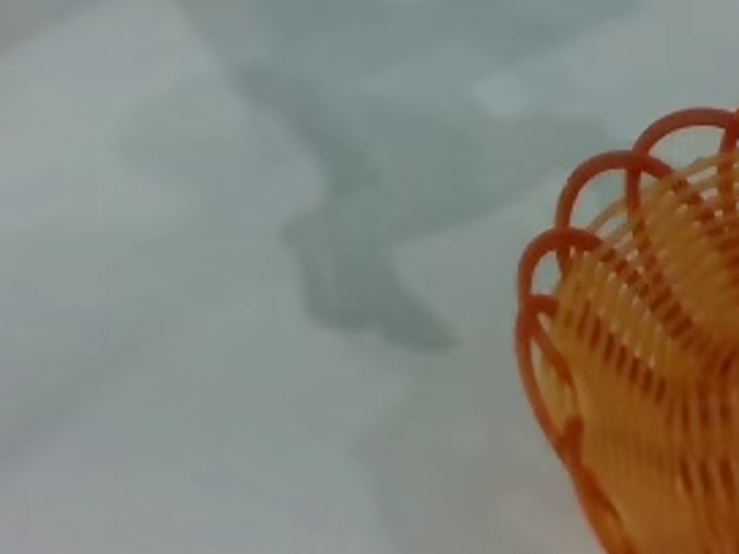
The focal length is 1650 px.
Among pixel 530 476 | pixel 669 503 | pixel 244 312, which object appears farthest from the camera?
pixel 244 312

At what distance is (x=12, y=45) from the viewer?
583 mm

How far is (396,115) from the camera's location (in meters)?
0.506

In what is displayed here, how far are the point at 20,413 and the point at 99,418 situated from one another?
0.021 metres

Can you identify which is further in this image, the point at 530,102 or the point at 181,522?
the point at 530,102

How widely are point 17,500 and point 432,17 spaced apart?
0.248 metres

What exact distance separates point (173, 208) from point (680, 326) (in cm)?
17.7

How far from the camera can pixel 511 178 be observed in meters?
0.468

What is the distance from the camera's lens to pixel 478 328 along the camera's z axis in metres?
0.412

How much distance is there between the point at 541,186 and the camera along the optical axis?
46.3 cm

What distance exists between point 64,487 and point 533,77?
21.1cm

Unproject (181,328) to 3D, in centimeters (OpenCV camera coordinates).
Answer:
(-4.9, 1.3, 43.0)

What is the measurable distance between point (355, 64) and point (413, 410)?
0.181 meters

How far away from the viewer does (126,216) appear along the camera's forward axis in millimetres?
478

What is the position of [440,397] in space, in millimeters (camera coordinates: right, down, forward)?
(17, 29, 392)

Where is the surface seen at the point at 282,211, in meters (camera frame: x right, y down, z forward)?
(-0.025, -0.019, 0.470)

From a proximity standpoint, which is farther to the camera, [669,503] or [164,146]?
[164,146]

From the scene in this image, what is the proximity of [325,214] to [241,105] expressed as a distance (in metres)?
0.076

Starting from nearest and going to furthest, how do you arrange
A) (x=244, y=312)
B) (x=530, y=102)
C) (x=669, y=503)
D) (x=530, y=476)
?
1. (x=669, y=503)
2. (x=530, y=476)
3. (x=244, y=312)
4. (x=530, y=102)

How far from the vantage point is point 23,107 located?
543mm

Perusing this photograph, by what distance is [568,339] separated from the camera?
32.9cm

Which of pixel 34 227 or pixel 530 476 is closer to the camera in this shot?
pixel 530 476

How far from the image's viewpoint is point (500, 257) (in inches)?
17.17
